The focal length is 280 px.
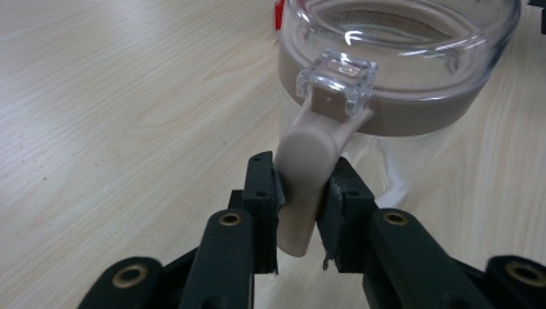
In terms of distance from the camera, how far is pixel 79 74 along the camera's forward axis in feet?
0.831

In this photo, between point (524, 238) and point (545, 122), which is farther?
point (545, 122)

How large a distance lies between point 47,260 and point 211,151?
108 millimetres

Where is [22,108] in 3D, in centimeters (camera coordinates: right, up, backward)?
(-20.1, 3.7, -22.3)

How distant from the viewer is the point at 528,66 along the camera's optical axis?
0.253 meters

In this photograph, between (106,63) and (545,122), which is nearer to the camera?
(545,122)

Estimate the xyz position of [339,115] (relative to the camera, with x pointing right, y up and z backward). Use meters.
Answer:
(0.017, 0.010, -0.068)

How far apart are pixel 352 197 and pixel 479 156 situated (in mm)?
167

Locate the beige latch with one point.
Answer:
(303, 187)

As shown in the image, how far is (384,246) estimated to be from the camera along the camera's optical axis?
0.061 meters

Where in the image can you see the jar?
(399, 71)

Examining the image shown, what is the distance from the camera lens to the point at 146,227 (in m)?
0.159

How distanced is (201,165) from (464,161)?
17.6cm

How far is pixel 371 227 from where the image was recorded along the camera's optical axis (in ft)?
0.227

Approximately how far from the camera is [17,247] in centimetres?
15.1

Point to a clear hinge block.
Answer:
[336, 80]

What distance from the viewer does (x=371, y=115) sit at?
2.85 inches

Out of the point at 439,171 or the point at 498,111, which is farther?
the point at 498,111

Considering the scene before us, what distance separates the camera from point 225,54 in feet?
0.896
